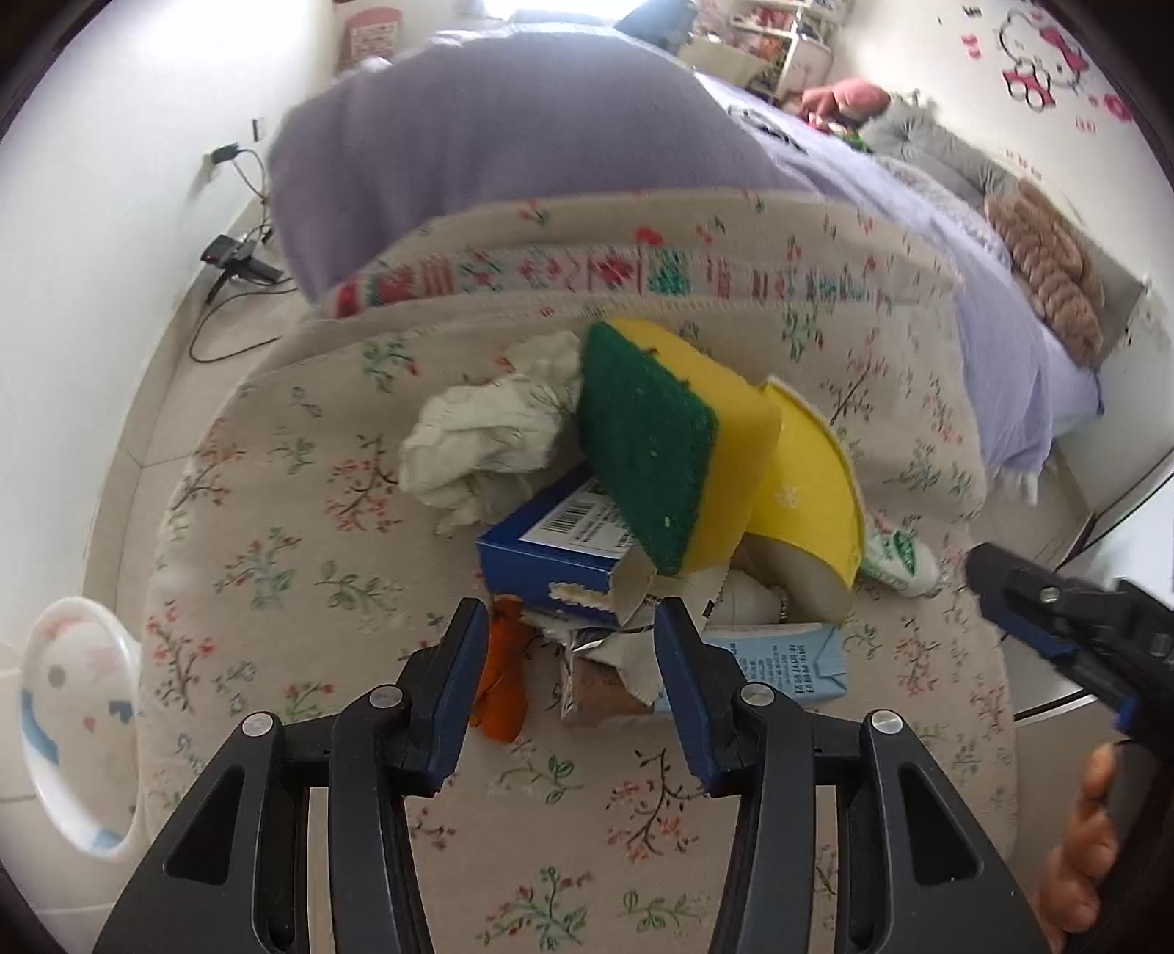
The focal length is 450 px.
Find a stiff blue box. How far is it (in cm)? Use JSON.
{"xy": [564, 551], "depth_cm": 14.7}
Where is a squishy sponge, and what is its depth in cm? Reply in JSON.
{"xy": [679, 439], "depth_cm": 11.5}
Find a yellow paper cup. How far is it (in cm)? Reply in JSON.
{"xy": [805, 531], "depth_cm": 15.7}
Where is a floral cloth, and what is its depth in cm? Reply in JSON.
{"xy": [299, 577], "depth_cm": 19.2}
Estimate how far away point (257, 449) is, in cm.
21.5
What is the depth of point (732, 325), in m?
0.182
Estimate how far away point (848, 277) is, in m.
0.190
